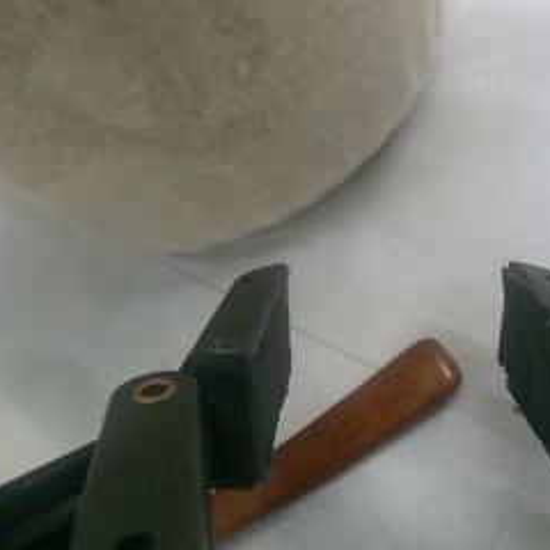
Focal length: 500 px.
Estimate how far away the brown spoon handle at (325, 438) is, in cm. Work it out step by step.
Physical span ≈ 1.3 cm
Edges: (313, 422), (346, 466)
Apparent span = sqrt((346 - 313)^2 + (466 - 422)^2) = 55 px
Distance = focal length * physical span / apparent span = 500 * 1.3 / 55 = 11.8 cm
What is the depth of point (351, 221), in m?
0.161
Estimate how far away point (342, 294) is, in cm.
14.9
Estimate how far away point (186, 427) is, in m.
0.062
